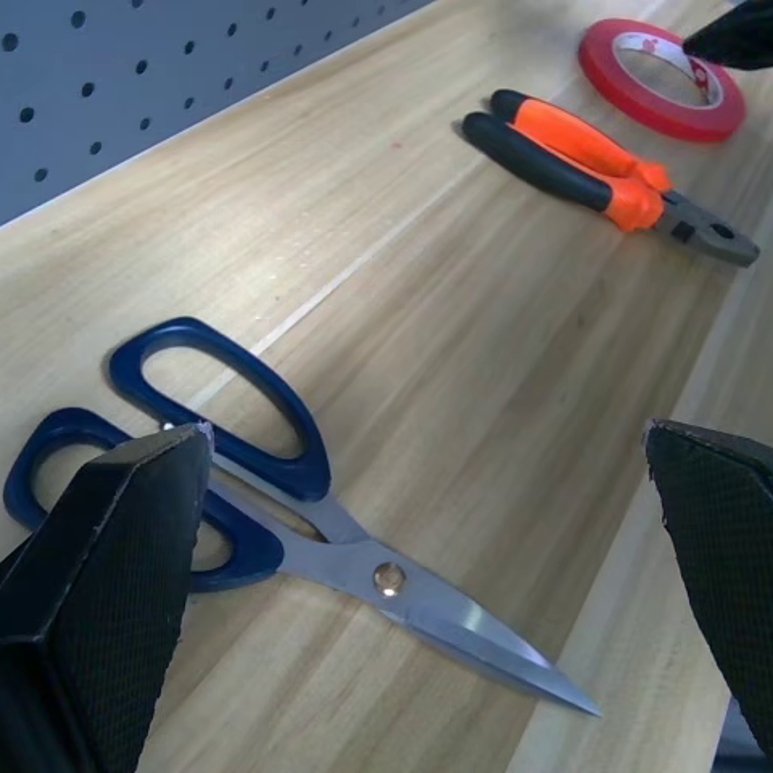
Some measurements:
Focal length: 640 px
depth of the scissors seen at (538,140) 332 mm
In the real world, how long is the scissors seen at (538,140)? 152 mm
Quick one: depth of the red tape seen at (710,121)? 385 mm
